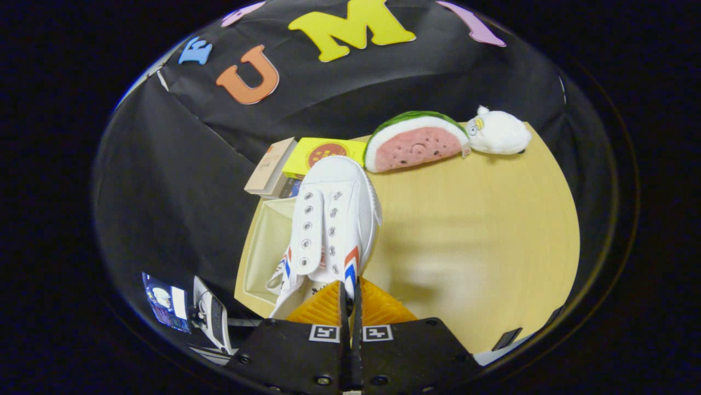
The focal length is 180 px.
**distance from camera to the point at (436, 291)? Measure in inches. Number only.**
11.0

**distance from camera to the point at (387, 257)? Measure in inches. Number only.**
14.5

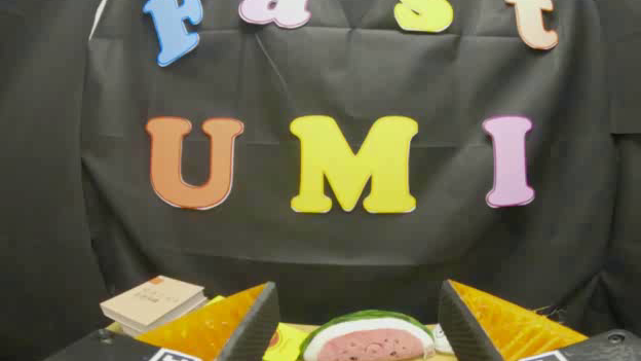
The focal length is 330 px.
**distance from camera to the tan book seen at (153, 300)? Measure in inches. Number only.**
27.8

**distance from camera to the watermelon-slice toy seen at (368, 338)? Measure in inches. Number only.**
24.6

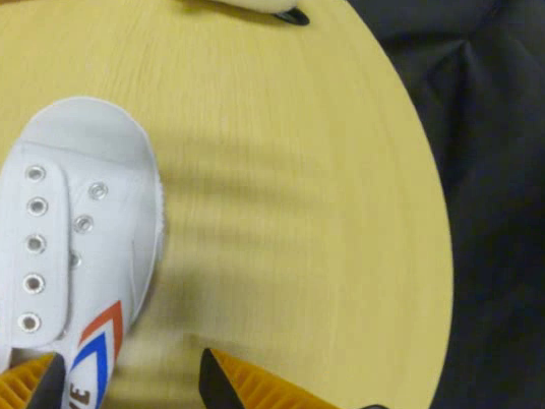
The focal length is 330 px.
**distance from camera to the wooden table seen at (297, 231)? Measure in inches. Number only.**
8.4

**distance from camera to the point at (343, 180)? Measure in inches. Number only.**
10.0

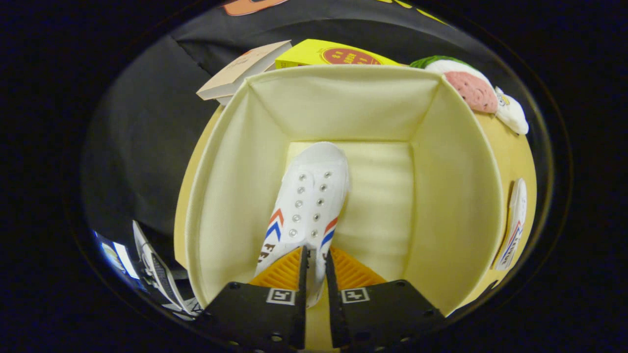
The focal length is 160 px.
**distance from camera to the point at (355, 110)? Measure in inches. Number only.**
6.0

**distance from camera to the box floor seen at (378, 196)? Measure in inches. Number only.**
8.1

